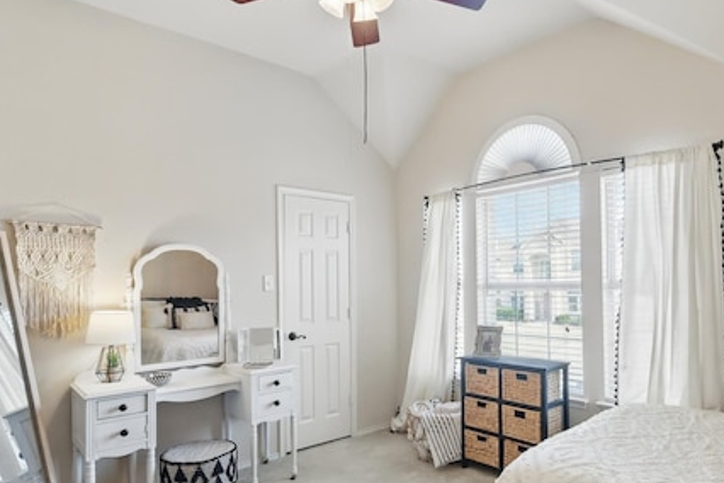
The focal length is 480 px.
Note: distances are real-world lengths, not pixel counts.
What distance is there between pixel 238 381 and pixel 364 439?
4.44 feet

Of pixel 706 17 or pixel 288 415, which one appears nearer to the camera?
pixel 706 17

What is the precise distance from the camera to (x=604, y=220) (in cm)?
302

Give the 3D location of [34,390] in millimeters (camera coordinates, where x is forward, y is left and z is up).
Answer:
(2669, 1671, -785)

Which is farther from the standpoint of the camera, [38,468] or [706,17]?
[38,468]

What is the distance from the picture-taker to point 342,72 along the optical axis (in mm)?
3948

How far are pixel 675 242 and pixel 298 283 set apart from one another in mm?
2682

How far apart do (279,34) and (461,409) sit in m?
2.90

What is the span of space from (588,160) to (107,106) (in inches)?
121

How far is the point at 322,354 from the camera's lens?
13.2ft

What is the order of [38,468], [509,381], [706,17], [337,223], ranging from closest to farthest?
[706,17] < [38,468] < [509,381] < [337,223]

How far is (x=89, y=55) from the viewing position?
10.6ft

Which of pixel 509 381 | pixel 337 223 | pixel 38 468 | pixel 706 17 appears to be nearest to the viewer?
pixel 706 17

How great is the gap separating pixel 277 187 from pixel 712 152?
291 centimetres

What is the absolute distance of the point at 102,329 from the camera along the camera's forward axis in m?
2.85

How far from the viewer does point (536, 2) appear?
9.70 ft

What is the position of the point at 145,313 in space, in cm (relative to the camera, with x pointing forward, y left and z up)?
(323, 135, -48)

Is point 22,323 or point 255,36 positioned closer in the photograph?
point 22,323

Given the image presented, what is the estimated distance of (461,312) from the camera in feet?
13.0

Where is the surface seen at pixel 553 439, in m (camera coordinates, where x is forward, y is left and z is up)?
(1.87, -0.80, -0.83)

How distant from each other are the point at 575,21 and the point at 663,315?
2.00 metres

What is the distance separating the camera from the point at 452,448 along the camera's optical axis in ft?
10.8

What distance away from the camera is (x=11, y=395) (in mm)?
2573
